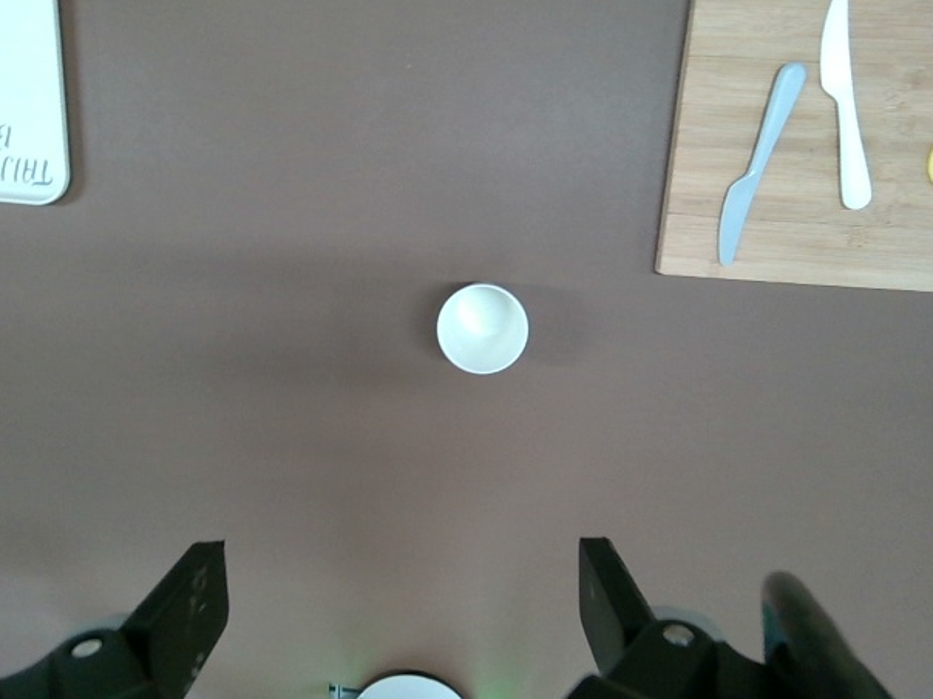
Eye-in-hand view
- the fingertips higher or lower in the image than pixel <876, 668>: Higher.
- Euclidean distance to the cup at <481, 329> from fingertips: 38.4 centimetres.
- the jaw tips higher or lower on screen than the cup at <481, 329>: Lower.
